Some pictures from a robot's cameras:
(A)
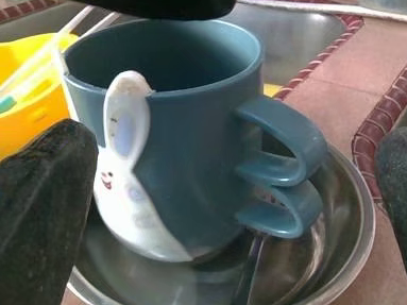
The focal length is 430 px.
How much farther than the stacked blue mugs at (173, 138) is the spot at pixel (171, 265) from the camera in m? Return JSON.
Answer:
{"estimate_m": 0.054}
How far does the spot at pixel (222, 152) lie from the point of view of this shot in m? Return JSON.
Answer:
{"estimate_m": 0.155}
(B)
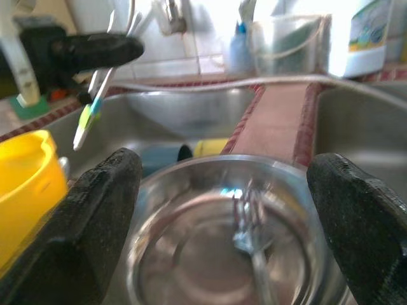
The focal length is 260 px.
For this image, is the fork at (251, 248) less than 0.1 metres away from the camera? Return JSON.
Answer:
{"estimate": false}
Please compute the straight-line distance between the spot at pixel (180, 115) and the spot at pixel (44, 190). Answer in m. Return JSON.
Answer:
{"estimate_m": 0.423}
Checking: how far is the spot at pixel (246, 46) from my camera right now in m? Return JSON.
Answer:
{"estimate_m": 0.462}
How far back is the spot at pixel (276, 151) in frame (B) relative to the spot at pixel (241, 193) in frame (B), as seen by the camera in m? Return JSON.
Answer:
{"estimate_m": 0.060}
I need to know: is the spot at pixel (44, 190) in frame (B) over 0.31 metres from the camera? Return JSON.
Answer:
{"estimate": false}
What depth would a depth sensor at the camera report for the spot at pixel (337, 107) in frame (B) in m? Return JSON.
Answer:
{"estimate_m": 0.412}
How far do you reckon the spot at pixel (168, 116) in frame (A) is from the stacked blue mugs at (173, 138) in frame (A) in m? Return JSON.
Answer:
{"estimate_m": 0.009}
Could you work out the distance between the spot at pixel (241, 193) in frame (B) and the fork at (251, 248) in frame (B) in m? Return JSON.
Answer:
{"estimate_m": 0.043}
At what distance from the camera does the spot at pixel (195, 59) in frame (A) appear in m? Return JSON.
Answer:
{"estimate_m": 0.202}
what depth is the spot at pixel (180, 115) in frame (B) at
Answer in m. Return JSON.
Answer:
{"estimate_m": 0.564}
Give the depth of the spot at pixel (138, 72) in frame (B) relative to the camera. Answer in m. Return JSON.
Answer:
{"estimate_m": 0.654}
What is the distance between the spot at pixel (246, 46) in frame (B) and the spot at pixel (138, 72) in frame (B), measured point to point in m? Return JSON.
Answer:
{"estimate_m": 0.308}
